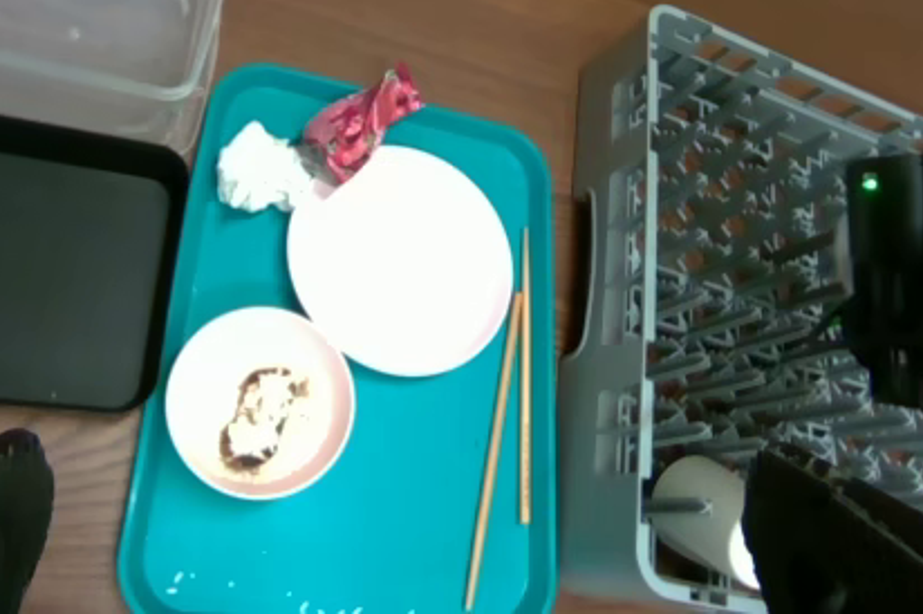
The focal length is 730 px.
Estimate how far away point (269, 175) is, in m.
0.540
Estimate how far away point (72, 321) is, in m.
0.482
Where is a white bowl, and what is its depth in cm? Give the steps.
Position in the image: (256, 337)
Opposite edges: (192, 338), (325, 471)
Span in pixels = √((325 − 192)² + (471 − 338)²) = 188 px
Real span ≈ 12.2 cm
Distance = focal length × real span ÷ span in pixels = 730 × 12.2 ÷ 188 = 47.4 cm
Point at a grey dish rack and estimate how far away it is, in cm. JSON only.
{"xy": [724, 131], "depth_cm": 75.0}
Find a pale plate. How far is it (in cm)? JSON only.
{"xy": [402, 254], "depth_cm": 58.7}
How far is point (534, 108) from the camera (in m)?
0.698
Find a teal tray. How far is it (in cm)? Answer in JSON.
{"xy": [350, 547], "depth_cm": 49.3}
